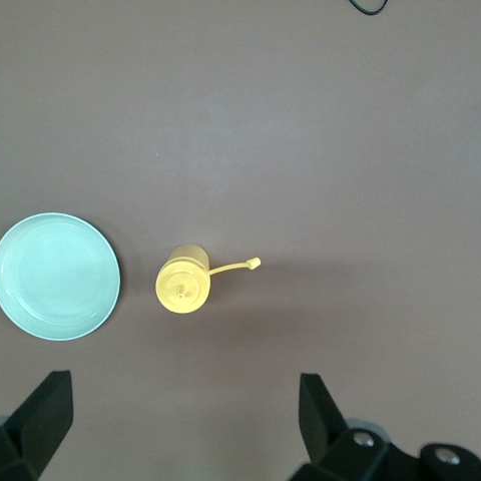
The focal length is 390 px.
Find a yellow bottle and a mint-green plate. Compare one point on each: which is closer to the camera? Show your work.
Yellow bottle: pixel (182, 286), depth ≈ 42.9 cm
Mint-green plate: pixel (55, 268), depth ≈ 60.5 cm
Comparison: 42.9 < 60.5
Answer: yellow bottle
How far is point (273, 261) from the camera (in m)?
0.603
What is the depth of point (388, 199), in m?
0.589
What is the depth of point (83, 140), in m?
0.589
